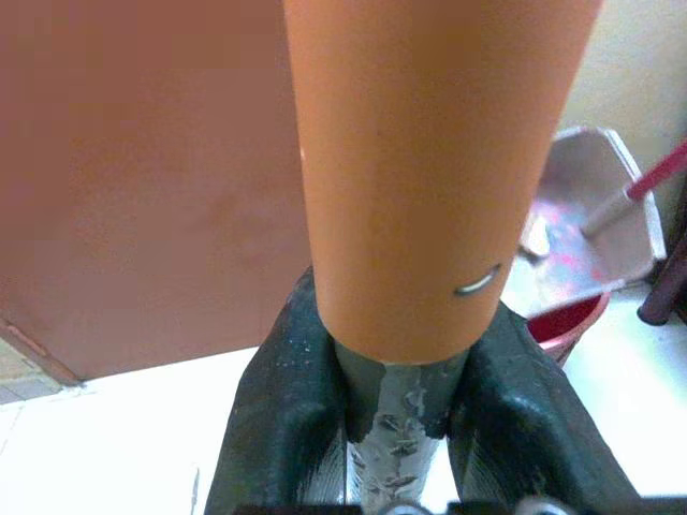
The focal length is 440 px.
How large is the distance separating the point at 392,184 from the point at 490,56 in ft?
0.05

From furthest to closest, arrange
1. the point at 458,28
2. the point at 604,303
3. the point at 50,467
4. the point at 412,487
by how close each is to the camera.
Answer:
the point at 50,467 > the point at 604,303 > the point at 412,487 > the point at 458,28

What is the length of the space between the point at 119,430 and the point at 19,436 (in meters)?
0.23

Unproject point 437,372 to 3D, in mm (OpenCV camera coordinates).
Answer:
(12, 17, 63)

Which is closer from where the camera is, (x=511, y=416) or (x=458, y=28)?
(x=458, y=28)

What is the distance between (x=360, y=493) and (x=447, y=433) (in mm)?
29

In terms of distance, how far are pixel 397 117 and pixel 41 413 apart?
117.2 centimetres

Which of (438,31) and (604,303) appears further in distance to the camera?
(604,303)

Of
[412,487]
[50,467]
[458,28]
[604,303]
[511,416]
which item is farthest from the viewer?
[50,467]

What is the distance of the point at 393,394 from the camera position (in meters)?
0.07

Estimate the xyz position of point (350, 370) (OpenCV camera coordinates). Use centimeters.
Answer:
(0.0, 1.7, 6.5)

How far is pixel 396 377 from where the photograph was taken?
0.06 m

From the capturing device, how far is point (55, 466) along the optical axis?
0.84 metres

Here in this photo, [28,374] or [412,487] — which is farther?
[28,374]

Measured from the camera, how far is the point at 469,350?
2.70 inches

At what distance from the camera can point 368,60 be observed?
0.04 m

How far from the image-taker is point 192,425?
852 mm

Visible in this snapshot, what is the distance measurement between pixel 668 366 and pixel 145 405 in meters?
1.04

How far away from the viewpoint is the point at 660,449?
0.74 metres

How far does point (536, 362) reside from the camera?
6.5cm

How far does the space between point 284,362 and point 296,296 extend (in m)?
0.01

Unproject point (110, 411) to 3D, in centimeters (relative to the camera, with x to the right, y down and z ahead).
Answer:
(-50.5, 32.5, 90.6)

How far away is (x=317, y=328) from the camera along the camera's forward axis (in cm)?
6.8
